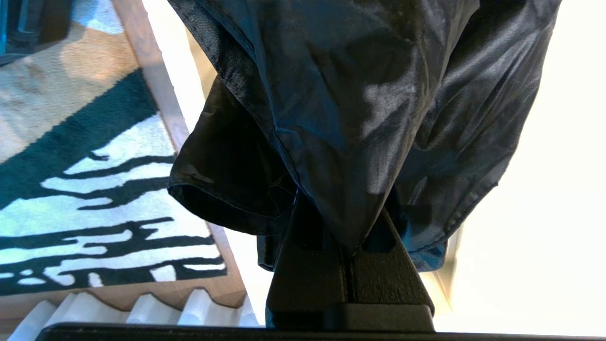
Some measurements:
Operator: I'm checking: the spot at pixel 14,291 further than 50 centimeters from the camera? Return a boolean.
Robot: True
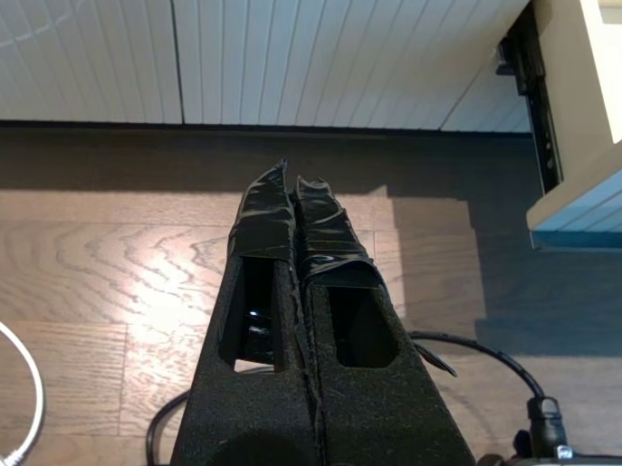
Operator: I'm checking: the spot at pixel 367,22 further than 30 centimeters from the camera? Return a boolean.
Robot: True
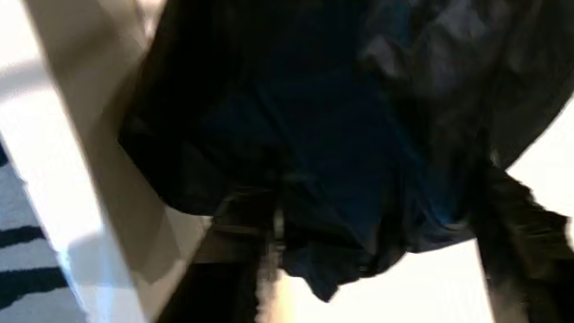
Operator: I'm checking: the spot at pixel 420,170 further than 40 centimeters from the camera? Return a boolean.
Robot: False
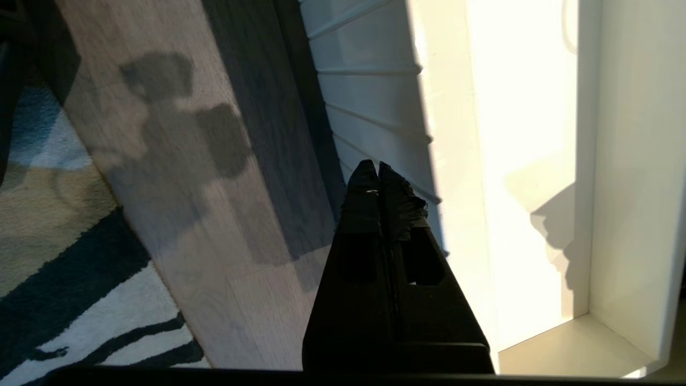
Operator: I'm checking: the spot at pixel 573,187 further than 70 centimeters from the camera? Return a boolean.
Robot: False
